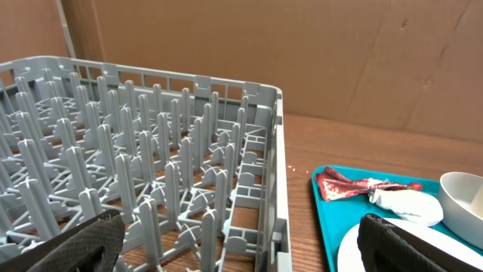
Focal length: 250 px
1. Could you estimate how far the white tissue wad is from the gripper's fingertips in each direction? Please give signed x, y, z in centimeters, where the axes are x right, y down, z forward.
(22.7, 5.5, 22.2)
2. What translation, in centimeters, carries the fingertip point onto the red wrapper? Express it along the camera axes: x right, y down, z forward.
(14.3, 4.1, 26.1)
